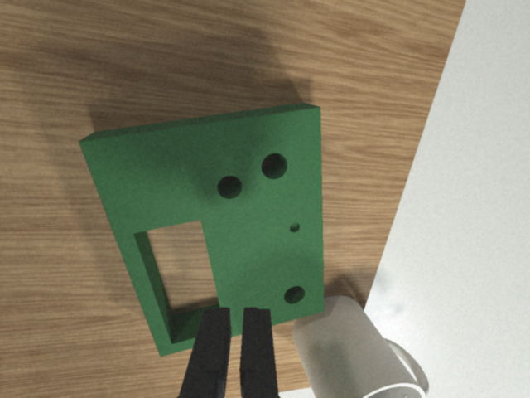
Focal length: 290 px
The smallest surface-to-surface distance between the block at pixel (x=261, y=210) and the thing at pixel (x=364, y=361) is 0.8 inches.
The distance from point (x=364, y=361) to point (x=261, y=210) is 5.9 inches.
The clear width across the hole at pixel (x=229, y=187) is 0.7 inches.
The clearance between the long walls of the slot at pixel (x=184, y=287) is 1.7 inches.
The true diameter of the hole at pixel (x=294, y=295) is 0.7 inches.
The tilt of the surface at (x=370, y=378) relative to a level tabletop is 90 degrees.
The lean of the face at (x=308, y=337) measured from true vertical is 0 degrees.
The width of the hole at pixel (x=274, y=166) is 0.7 inches.
